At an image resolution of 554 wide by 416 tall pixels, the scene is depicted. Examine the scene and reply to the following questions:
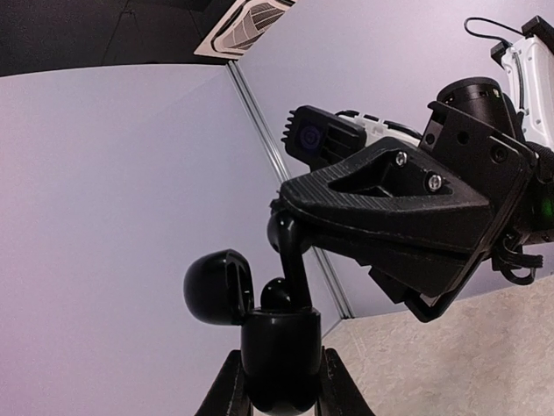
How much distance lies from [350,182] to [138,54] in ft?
10.744

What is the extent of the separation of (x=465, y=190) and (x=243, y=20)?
289.2 cm

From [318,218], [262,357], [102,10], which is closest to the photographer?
[262,357]

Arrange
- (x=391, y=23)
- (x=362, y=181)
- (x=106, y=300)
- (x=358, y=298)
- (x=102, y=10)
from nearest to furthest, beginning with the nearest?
(x=362, y=181)
(x=106, y=300)
(x=391, y=23)
(x=358, y=298)
(x=102, y=10)

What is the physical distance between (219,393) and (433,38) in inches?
30.75

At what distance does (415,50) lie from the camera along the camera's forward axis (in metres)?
0.627

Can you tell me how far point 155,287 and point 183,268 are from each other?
8.3 cm

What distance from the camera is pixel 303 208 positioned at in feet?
0.313

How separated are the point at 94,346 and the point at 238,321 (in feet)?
1.939

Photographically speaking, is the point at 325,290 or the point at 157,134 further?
the point at 325,290

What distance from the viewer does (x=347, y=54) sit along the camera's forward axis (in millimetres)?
745

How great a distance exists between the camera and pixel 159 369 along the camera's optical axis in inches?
21.98

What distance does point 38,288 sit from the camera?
0.458 m

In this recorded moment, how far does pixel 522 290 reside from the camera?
0.488 metres

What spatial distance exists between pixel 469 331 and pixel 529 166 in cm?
53.2

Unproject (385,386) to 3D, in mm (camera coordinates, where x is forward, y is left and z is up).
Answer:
(466, -192, -317)

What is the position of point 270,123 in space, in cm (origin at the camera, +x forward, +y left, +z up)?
(98.3, 2.1, 27.5)

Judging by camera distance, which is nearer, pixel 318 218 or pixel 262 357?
pixel 262 357

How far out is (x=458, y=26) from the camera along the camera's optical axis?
0.538m

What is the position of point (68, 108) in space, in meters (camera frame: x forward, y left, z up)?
(0.604, 0.502, 0.240)

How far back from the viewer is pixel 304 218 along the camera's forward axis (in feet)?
0.318

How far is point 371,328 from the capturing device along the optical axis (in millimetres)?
736

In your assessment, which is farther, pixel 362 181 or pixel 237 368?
pixel 362 181
